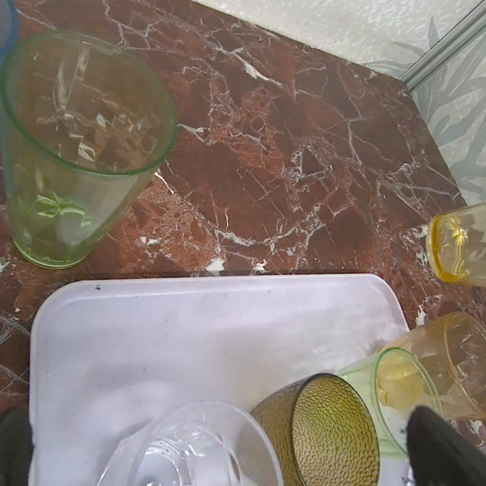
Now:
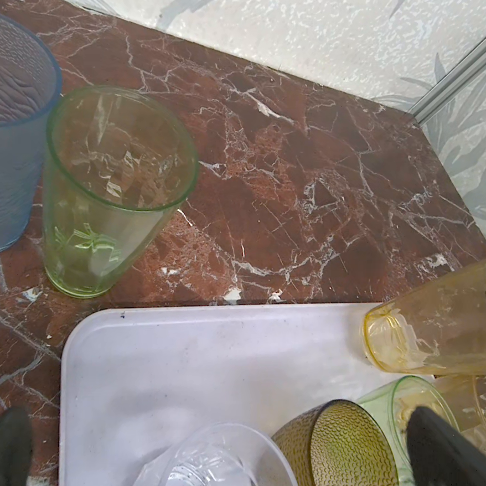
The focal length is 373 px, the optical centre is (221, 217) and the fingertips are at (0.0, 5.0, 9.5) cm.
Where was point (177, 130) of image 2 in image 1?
[155, 87]
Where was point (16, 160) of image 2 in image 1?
out of view
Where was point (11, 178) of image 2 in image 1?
out of view
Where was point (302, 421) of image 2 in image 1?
[284, 395]
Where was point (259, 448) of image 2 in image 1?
[240, 425]
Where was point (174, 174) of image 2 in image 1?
[150, 135]
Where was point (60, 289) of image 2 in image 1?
[28, 259]
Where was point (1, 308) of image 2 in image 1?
out of view
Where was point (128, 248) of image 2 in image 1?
[101, 216]
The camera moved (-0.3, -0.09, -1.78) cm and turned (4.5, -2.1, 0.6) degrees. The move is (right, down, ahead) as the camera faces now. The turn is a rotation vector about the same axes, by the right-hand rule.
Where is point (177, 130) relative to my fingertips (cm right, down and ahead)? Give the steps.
Match in image 1: (155, 87)
Lens distortion: small, but non-square pixels can throw off triangulation
Estimated depth ≈ 23.2 cm
Right of the camera ≈ -2.7 cm
Down from the camera ≈ -5.1 cm
Offset = (right, down, depth) − fingertips = (-2.7, -5.1, 23.2) − (0.0, 5.0, 9.5) = (-2.7, -10.1, 13.7) cm
If I closed now, would that point be between the fingertips? no
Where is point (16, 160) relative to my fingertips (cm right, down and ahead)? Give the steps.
Match in image 1: out of view, so can't triangulate
Estimated depth ≈ 20.0 cm
Right of the camera ≈ -11.0 cm
Down from the camera ≈ -2.9 cm
Offset = (right, down, depth) − fingertips = (-11.0, -2.9, 20.0) − (0.0, 5.0, 9.5) = (-11.0, -7.9, 10.5) cm
If I closed now, would that point be between the fingertips? no
